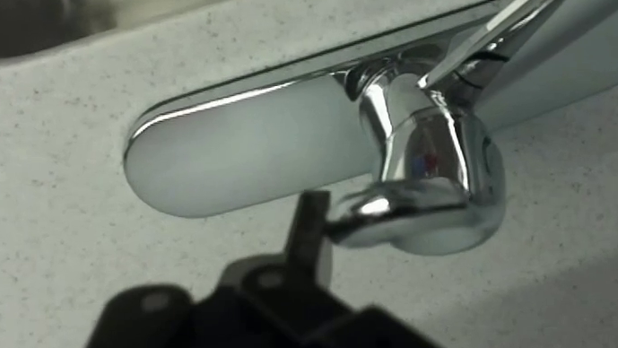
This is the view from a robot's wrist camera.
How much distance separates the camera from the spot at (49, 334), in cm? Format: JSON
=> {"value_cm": 35.0}
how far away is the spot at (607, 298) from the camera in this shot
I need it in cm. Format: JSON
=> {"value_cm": 34.5}
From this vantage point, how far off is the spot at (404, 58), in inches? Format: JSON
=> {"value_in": 10.9}
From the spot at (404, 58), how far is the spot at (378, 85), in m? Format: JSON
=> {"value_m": 0.017}
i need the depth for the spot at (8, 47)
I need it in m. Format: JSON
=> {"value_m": 0.309}
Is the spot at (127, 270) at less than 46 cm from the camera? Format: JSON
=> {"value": true}
